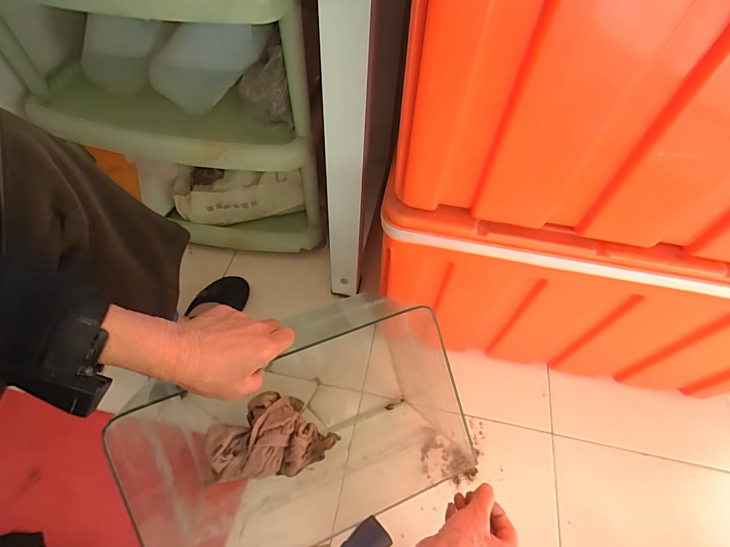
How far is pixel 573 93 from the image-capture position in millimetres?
295

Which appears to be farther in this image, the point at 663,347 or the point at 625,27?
the point at 663,347

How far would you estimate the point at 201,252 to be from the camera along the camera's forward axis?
792mm

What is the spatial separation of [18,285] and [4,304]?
0.017 m

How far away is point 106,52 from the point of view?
1.953 ft

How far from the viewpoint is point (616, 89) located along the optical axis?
11.42 inches

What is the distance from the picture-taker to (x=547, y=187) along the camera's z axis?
378 mm

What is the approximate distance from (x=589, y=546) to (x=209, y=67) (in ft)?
2.916

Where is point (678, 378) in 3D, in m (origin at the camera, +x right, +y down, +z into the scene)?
(0.523, 0.175, 0.638)

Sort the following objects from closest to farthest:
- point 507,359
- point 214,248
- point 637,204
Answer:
point 637,204 → point 507,359 → point 214,248

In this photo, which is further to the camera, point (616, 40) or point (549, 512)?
point (549, 512)

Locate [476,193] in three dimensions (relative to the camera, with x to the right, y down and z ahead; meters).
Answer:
(0.117, -0.085, 0.403)

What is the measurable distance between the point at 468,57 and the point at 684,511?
73.3 cm

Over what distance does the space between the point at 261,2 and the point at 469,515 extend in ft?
1.863

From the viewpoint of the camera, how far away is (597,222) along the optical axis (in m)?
0.399

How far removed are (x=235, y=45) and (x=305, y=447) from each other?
1.780 ft

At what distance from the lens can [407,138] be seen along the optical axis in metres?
0.366

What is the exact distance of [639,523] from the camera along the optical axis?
0.574 meters

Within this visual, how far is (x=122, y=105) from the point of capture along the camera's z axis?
660 millimetres

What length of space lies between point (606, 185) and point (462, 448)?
0.452 m

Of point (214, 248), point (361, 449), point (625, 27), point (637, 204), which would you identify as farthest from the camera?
point (214, 248)

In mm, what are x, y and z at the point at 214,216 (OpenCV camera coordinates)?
(-294, -111, 751)

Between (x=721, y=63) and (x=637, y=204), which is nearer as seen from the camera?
(x=721, y=63)
